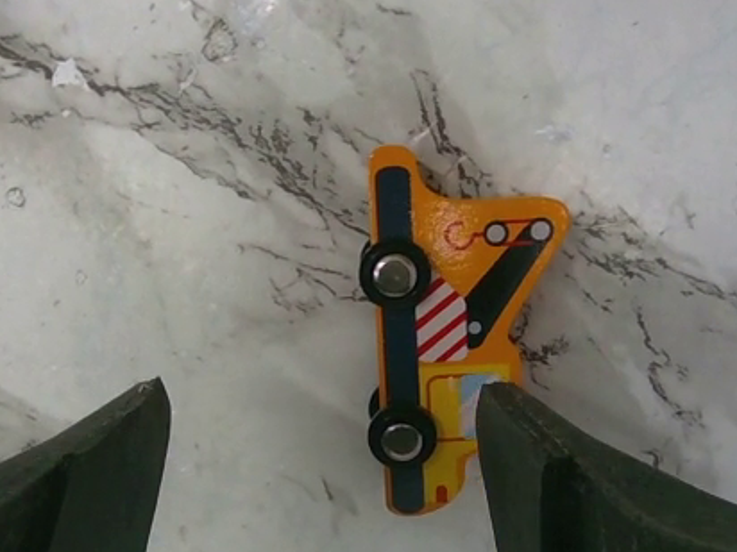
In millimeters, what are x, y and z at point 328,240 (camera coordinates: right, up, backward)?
(-11, 9, -184)

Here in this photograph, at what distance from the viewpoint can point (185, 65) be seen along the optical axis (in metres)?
0.182

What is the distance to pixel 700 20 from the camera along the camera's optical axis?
16.4 cm

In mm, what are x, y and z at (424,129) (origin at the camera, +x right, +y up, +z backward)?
(14, 36, -176)

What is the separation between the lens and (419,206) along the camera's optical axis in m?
0.160

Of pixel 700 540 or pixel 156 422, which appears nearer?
pixel 700 540

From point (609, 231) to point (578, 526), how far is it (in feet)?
0.340

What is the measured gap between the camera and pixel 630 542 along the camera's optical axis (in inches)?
2.77

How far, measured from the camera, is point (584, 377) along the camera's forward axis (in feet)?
0.592

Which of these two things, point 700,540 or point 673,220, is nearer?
point 700,540

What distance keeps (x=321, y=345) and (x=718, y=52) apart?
119mm

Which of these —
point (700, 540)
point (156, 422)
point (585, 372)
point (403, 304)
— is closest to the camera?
point (700, 540)

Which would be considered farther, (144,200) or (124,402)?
(144,200)

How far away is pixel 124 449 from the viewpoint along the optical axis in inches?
4.49

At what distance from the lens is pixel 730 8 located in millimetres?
163

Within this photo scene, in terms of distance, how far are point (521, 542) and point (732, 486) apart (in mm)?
96

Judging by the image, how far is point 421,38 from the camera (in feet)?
0.568

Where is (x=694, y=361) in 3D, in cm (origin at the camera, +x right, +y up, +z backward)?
(8.1, -2.1, -17.6)

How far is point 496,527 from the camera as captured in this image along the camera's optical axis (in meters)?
0.132

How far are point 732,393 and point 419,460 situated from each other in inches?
3.19

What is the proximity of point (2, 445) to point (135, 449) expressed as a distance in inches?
4.56

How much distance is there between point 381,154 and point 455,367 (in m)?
0.052

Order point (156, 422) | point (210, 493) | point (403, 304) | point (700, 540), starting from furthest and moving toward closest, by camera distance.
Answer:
point (210, 493) → point (403, 304) → point (156, 422) → point (700, 540)
